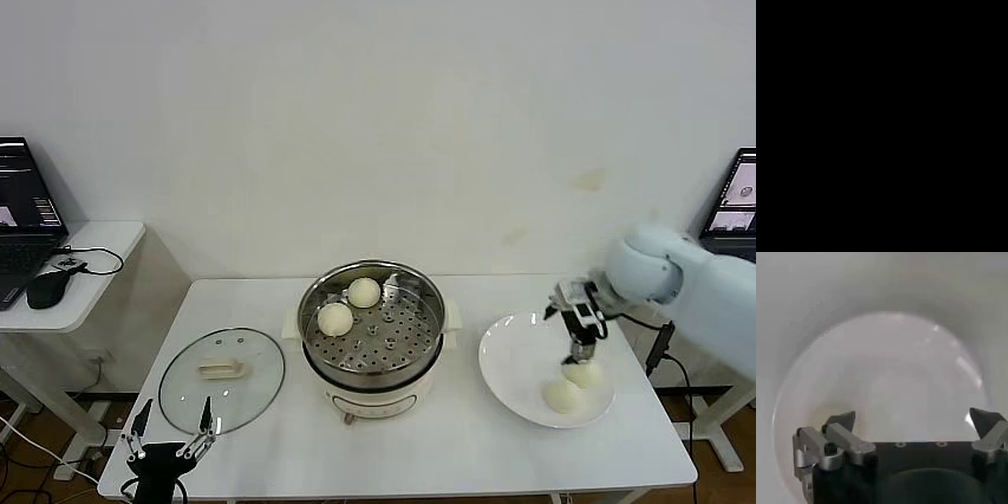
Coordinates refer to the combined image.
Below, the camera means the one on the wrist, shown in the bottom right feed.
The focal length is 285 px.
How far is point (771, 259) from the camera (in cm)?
36.8
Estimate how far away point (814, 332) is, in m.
0.387
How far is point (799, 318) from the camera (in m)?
0.381
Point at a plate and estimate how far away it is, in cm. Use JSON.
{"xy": [882, 367], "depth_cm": 41.2}
